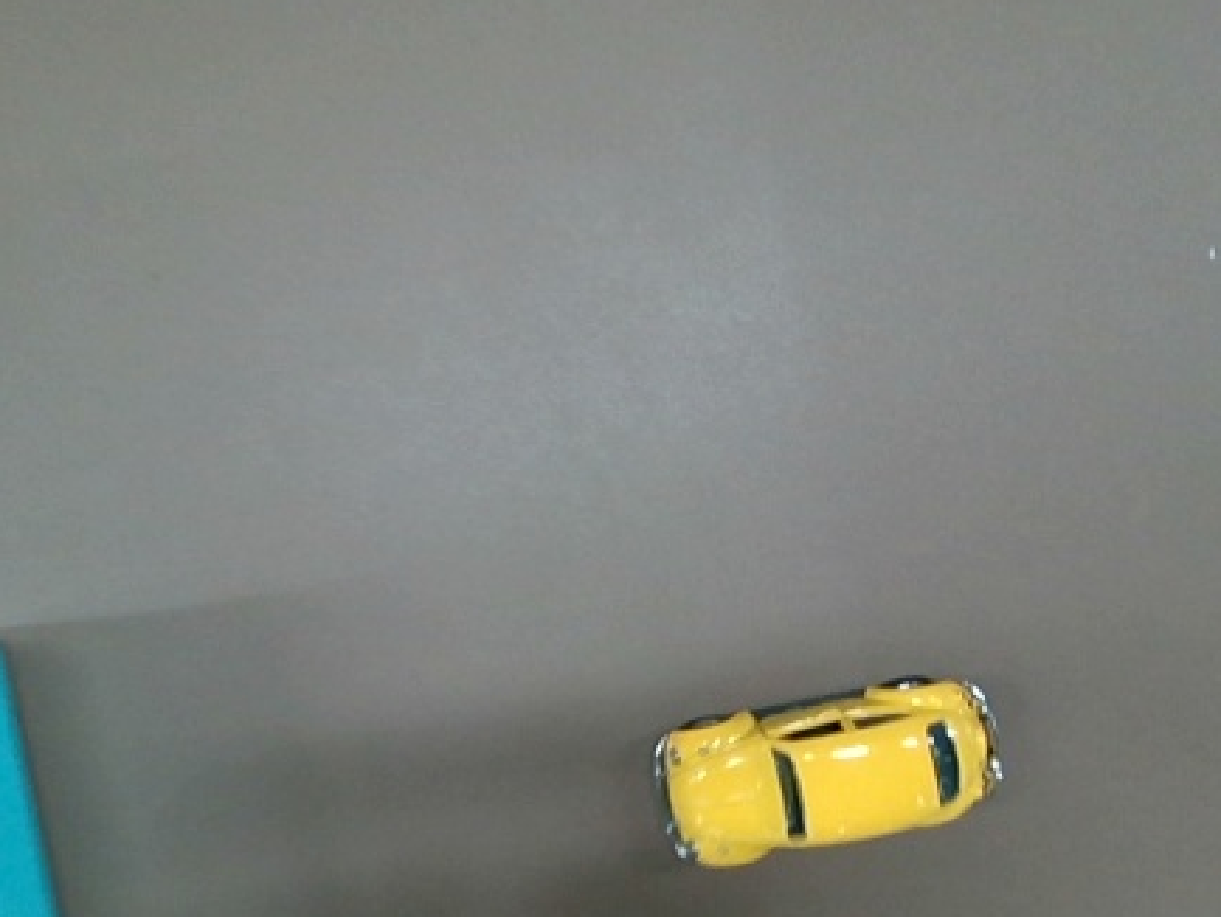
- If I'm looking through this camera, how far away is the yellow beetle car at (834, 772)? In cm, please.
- I'd estimate 33.6 cm.
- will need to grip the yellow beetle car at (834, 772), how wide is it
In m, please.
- My estimate is 0.044 m.
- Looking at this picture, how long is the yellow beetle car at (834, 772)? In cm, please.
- It's 10.8 cm long.
